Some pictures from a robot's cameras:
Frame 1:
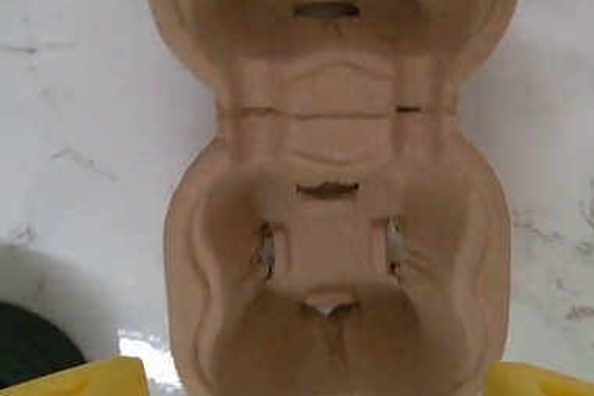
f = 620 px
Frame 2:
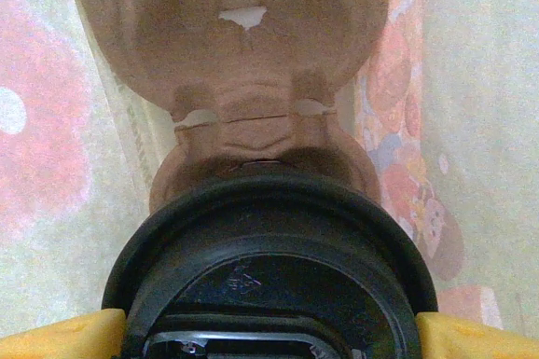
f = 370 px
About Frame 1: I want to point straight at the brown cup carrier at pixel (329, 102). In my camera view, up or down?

up

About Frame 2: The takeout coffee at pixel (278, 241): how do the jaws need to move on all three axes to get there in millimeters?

right by 2, up by 29, back by 4

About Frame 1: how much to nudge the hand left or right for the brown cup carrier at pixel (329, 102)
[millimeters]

right by 3

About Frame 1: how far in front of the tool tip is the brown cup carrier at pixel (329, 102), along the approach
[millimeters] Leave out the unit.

96

